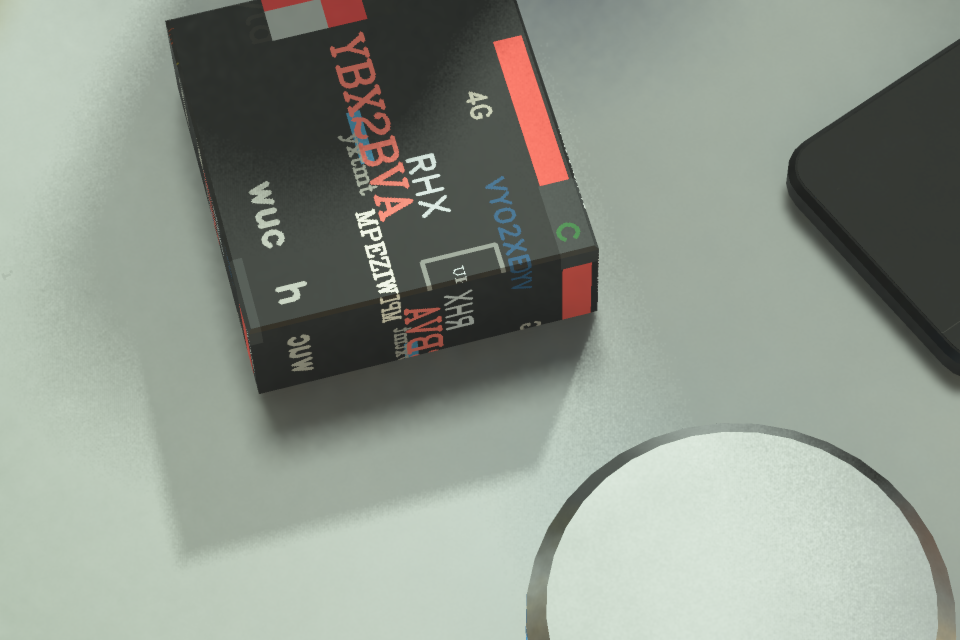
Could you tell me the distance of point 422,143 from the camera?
26.62 inches

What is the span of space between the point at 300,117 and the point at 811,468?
0.454 feet

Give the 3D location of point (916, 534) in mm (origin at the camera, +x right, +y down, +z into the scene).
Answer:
(87, 43, 623)

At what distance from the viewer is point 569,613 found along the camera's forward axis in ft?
2.021

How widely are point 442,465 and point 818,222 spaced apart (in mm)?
101

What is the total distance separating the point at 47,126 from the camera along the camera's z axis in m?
0.714

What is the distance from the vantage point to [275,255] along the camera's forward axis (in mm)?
664

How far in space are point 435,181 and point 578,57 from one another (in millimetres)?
66

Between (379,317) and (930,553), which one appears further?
(379,317)

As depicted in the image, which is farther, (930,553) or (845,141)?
(845,141)

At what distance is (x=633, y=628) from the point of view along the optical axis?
0.614 metres

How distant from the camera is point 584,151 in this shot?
0.708 metres

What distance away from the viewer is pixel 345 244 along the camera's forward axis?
0.664 metres

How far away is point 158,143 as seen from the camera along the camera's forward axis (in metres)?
0.711

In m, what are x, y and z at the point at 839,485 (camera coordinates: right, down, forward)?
(0.072, 0.033, 0.628)

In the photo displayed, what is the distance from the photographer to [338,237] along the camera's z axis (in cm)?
66.5

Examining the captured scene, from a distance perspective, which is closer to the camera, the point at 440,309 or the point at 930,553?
the point at 930,553

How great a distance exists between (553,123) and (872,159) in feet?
0.242

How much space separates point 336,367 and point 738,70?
12.0 centimetres

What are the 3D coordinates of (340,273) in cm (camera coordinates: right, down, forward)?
(-2.9, -1.0, 66.1)

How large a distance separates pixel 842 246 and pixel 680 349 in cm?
4.3
